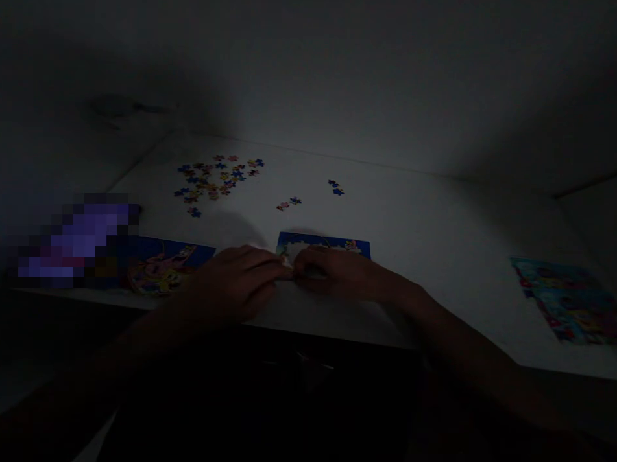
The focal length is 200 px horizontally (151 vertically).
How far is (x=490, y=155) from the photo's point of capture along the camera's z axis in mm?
419

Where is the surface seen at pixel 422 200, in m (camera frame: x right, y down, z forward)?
(0.221, -0.079, 0.414)

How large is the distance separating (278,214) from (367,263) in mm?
177

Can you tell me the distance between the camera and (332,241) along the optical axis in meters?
0.34

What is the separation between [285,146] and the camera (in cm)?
41.6

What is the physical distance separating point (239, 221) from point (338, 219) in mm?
172

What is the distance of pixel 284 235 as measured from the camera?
1.084 ft

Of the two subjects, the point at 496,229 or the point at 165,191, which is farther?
the point at 496,229

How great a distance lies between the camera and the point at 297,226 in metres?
0.34

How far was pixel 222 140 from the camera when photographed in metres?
0.41

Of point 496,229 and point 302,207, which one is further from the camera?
point 496,229

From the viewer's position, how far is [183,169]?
1.199ft

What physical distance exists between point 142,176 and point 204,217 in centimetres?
16.6

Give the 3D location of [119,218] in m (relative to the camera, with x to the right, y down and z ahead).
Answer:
(-0.292, -0.026, 0.290)

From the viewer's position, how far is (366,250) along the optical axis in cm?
34.2

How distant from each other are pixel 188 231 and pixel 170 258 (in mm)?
58

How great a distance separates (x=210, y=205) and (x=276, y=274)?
0.22m

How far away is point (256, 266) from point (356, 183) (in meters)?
0.32

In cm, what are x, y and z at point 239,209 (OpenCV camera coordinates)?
(-11.9, -5.0, 34.1)

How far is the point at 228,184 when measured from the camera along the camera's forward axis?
364 mm
